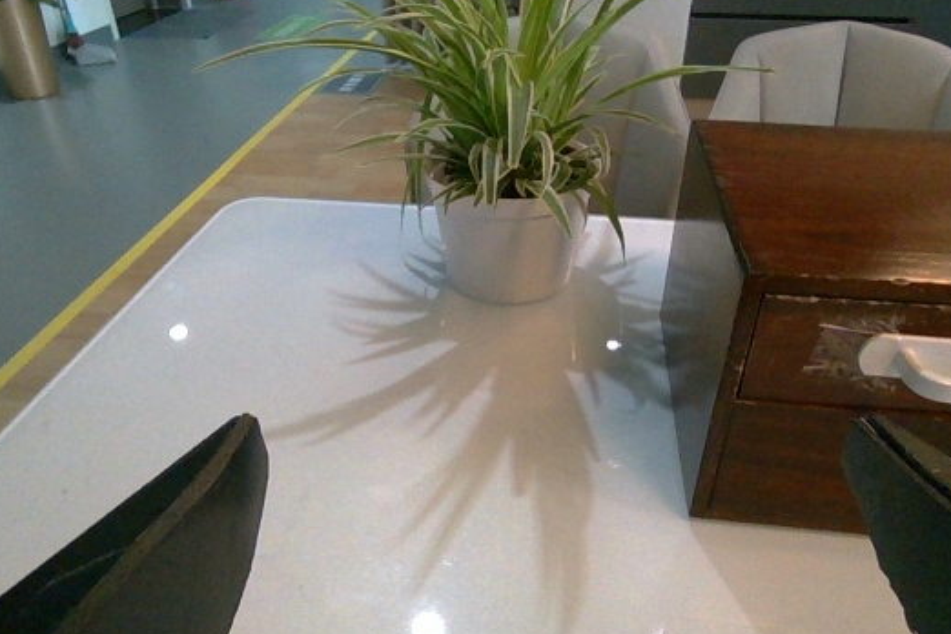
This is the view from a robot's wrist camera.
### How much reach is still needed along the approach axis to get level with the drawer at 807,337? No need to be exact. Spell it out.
twenty-seven centimetres

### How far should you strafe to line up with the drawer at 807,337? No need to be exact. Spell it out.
right eighteen centimetres

